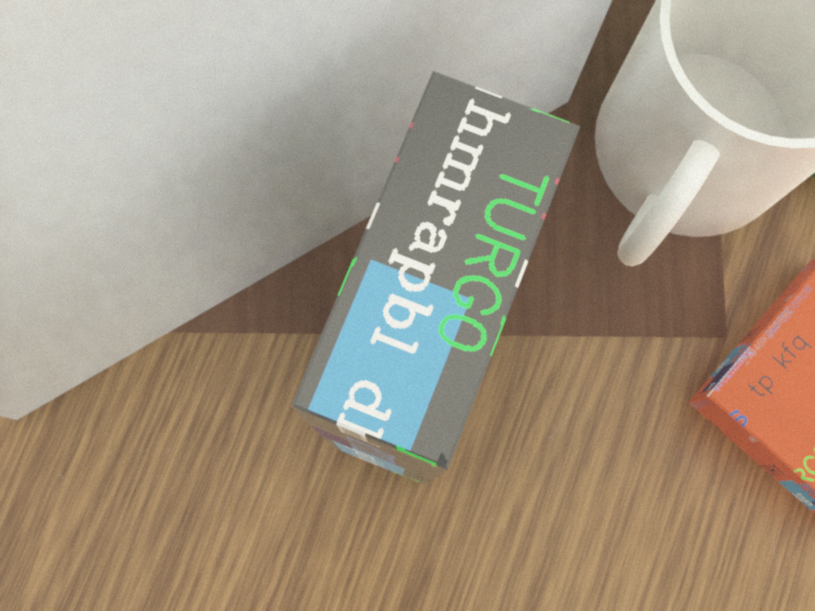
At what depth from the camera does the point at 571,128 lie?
0.245 m

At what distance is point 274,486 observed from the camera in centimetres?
39.5

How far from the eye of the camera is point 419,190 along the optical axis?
9.51 inches

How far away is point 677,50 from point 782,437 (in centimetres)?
16.8

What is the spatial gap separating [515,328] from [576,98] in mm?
105

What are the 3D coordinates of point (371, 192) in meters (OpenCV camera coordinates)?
(-0.014, -0.044, 0.387)

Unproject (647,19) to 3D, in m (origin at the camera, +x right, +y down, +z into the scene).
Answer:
(0.084, -0.100, 0.347)

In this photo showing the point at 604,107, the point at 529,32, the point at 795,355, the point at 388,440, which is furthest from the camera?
the point at 604,107

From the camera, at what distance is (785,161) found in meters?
0.326

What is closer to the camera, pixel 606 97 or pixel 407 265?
pixel 407 265

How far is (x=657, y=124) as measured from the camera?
34.7cm

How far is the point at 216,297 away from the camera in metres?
0.399

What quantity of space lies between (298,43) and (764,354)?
0.229 m

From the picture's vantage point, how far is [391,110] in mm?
320

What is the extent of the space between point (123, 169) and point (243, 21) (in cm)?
5.5

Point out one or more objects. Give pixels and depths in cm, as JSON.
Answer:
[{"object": "box", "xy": [434, 278], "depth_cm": 23.7}]

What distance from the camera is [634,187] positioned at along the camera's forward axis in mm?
398

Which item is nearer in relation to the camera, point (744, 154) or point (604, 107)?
point (744, 154)
